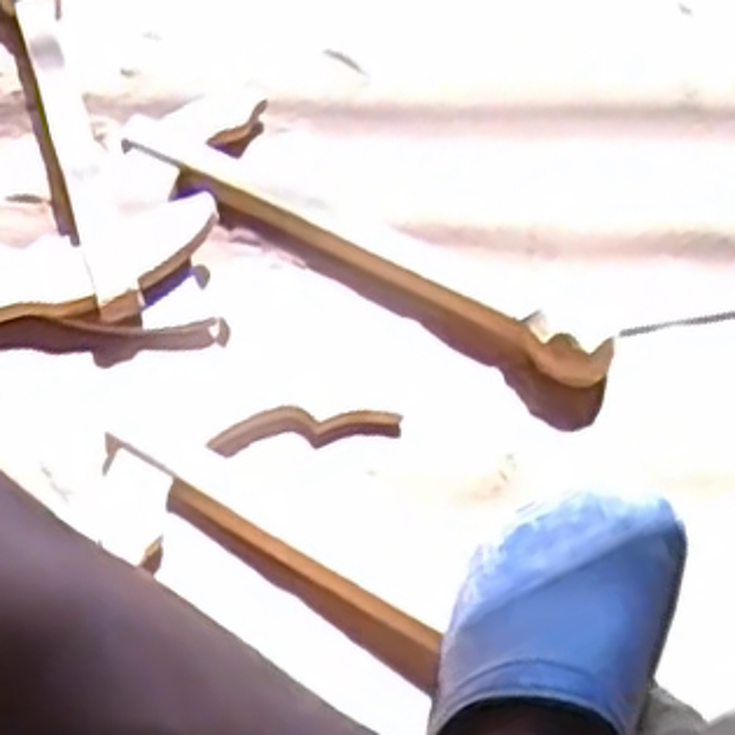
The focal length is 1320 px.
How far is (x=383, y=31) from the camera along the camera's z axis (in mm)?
1066

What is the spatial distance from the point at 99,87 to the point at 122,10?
0.223ft

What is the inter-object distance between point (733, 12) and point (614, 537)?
55.9 cm

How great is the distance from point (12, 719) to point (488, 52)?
799mm

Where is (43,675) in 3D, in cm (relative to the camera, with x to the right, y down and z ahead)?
(-9.5, 9.0, 37.9)

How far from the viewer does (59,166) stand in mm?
907

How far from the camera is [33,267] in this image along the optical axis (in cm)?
89.3

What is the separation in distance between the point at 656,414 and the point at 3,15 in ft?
1.907

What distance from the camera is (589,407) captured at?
87.6 centimetres

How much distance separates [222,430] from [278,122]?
10.93 inches

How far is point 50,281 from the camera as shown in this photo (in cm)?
88.5

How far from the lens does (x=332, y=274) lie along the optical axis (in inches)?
35.82

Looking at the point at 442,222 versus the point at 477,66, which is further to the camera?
the point at 477,66

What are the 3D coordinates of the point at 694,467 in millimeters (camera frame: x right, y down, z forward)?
(204, 63, 855)

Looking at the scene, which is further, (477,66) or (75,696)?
(477,66)

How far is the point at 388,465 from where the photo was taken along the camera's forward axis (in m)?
0.831

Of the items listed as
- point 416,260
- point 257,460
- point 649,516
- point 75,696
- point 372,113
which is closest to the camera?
point 75,696

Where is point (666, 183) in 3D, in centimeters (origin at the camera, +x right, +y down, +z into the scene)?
(22.2, -13.7, 101.6)

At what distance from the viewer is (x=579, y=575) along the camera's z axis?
690 millimetres

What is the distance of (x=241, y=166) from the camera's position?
3.127ft

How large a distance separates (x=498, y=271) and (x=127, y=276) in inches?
9.98

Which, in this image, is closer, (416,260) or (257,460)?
(257,460)

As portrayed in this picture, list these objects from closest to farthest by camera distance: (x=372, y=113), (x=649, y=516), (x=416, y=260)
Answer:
(x=649, y=516)
(x=416, y=260)
(x=372, y=113)
